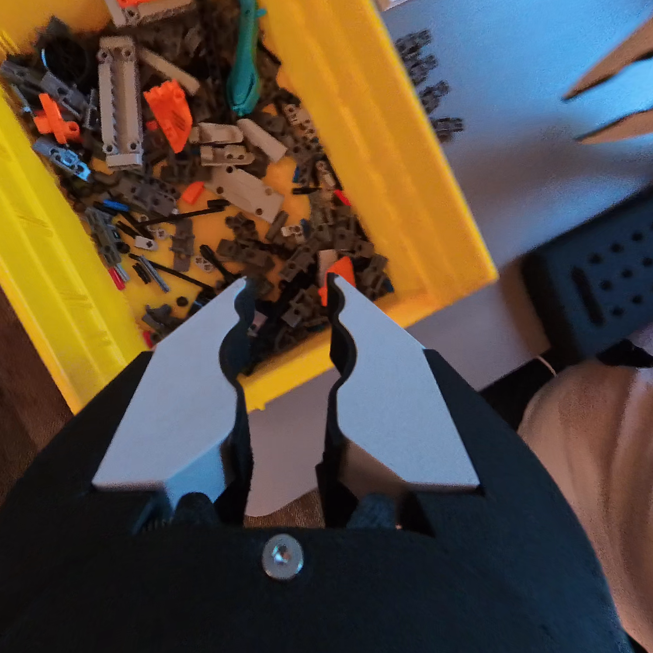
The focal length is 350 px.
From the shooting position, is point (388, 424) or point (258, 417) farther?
point (258, 417)

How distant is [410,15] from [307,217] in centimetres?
18.8

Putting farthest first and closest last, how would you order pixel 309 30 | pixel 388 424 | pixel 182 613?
pixel 309 30 > pixel 388 424 > pixel 182 613

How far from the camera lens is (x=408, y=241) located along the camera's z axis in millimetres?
236

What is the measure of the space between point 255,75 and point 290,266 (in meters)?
0.134

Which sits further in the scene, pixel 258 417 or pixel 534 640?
pixel 258 417

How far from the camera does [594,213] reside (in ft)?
1.080

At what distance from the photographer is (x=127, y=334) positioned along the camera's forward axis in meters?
0.219

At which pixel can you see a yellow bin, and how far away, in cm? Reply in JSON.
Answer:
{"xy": [367, 146], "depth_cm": 22.3}

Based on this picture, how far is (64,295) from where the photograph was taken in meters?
0.171

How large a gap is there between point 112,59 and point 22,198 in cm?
11.9

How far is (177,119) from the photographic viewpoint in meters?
0.229

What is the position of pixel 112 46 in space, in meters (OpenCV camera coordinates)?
(-0.143, -0.186, 0.213)

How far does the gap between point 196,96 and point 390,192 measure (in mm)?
150

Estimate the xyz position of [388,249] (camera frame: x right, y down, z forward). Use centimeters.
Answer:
(4.3, -5.6, 25.9)

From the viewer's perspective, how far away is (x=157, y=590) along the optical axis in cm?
4.7

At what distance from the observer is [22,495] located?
0.190 feet

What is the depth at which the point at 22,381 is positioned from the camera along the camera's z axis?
82.3 cm
